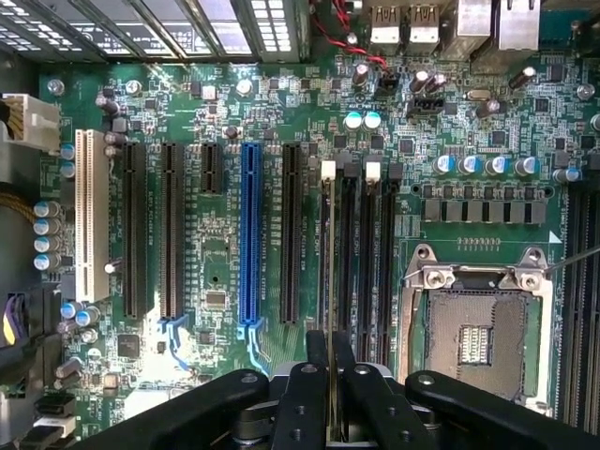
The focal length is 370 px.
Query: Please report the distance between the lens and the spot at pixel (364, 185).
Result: 183mm.
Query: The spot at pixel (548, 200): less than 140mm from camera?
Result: No.
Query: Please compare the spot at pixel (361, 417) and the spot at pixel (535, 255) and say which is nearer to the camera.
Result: The spot at pixel (361, 417).
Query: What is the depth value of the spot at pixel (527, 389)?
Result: 188mm.
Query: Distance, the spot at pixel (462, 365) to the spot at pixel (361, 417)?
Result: 124mm.
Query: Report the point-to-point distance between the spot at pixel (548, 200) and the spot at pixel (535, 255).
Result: 29mm.
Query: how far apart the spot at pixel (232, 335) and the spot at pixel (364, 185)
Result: 104mm.
